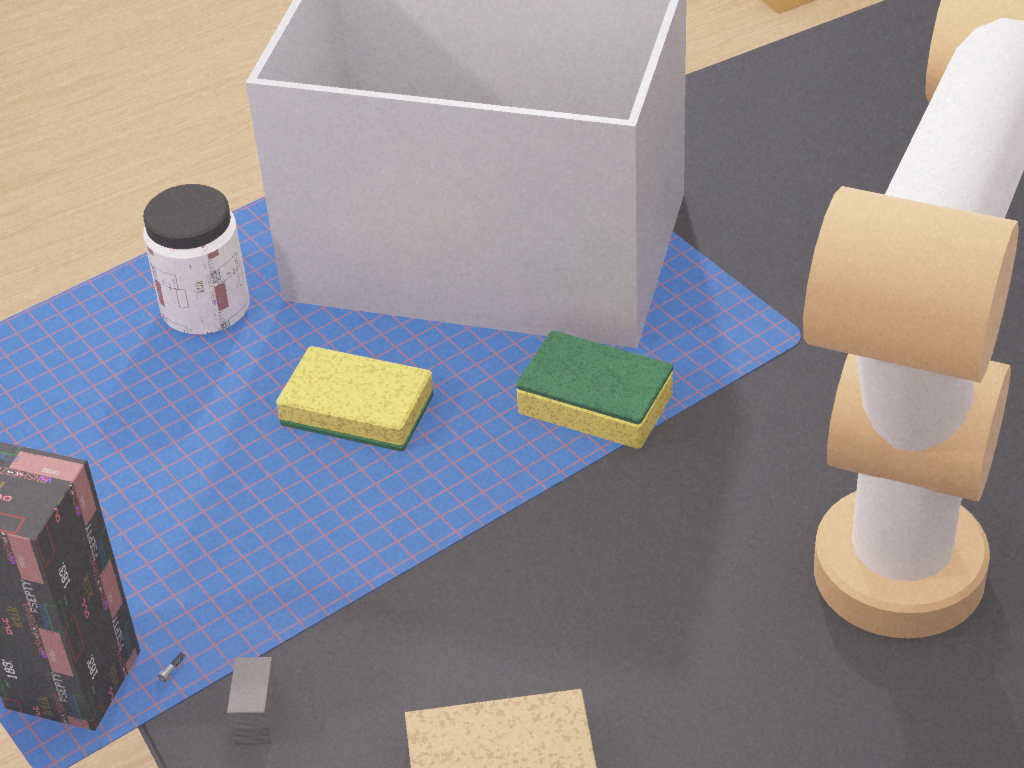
how far away is the jar at (195, 259) from the camera in this shot
No need to be exact. Say it as you would aloud.
five feet
how far away is the bolt at (171, 667) from the camera in this shot
No need to be exact. Say it as you would aloud.
five feet
how far away is the box at (58, 592) from the camera in this shot
No need to be exact. Say it as you would aloud.
four feet
how far away is the sponge at (355, 398) from the camera in this shot
No need to be exact. Say it as you would aloud.
five feet
how far away is the spot at (268, 701) from the camera in this shot
No need to be exact. Say it as you would aloud.
four feet
